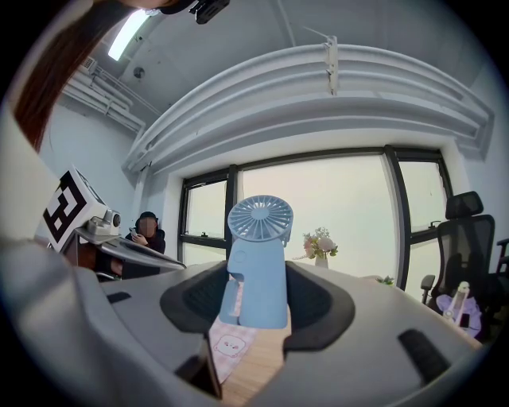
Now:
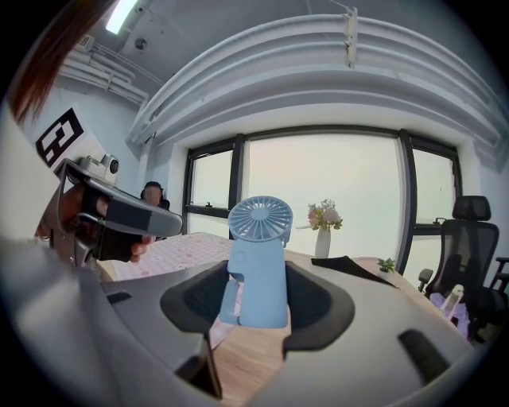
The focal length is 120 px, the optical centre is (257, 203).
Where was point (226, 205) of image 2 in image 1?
[222, 235]
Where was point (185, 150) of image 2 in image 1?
[180, 180]
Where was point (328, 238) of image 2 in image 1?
[325, 264]
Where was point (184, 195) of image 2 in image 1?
[179, 224]
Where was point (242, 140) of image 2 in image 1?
[235, 170]
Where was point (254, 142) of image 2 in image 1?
[247, 172]
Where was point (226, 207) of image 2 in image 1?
[222, 237]
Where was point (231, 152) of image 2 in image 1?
[225, 182]
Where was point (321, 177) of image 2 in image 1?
[314, 202]
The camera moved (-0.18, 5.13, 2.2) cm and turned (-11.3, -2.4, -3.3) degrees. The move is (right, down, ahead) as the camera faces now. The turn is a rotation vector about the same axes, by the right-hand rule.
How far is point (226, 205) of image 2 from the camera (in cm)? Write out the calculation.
In image 1: (222, 235)
Lens distortion: small
Corrected for the turn = (222, 235) rotated by (11.3, 2.4, 3.3) degrees = (227, 209)
Shift in y = 209 − 205 = 4 px, too small to triangulate
Depth ≈ 142.9 cm
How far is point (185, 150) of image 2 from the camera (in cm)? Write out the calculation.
In image 1: (180, 180)
Lens distortion: too large to triangulate
Depth ≈ 161.2 cm
